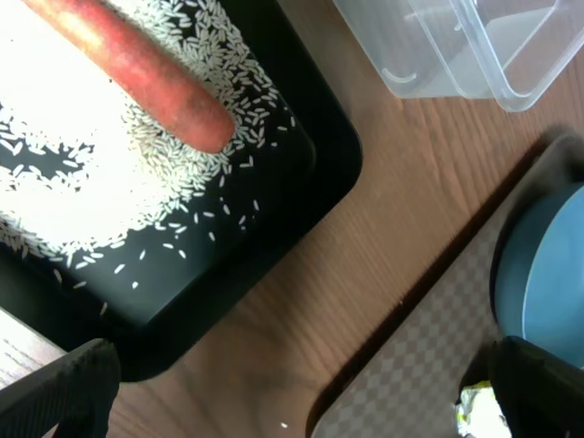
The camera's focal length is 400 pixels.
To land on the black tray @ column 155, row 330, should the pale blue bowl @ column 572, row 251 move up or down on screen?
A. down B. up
A. down
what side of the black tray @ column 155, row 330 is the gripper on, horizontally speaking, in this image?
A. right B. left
A. right
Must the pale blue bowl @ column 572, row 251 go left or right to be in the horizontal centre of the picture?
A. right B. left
B. left
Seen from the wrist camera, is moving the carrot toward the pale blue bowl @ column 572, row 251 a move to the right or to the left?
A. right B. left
A. right
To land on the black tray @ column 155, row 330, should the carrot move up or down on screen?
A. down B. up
A. down
